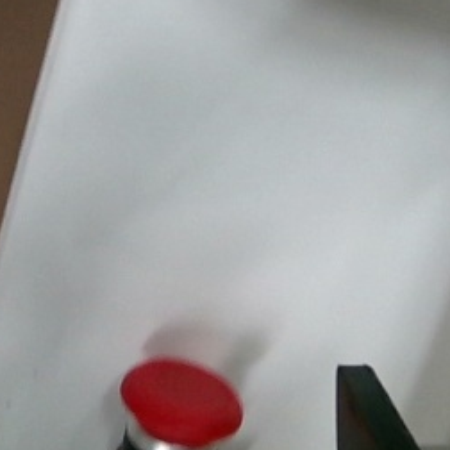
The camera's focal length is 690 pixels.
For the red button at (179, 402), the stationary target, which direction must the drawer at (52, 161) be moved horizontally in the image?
right
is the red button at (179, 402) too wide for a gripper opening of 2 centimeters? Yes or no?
yes
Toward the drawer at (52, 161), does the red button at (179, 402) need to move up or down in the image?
up
